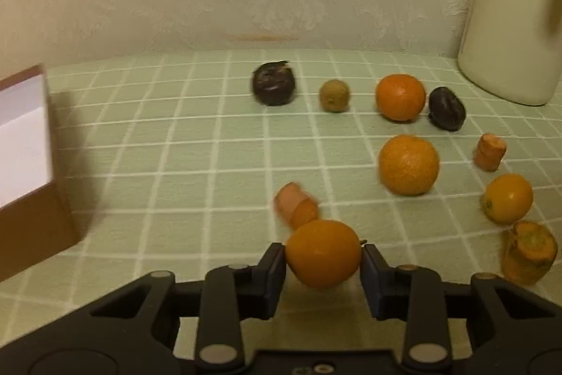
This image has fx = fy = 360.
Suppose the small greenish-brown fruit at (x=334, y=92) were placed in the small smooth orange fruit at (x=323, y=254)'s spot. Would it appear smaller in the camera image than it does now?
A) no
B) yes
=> A
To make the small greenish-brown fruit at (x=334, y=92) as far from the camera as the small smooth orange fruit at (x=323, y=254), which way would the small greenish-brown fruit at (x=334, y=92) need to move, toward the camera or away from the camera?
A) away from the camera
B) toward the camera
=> B
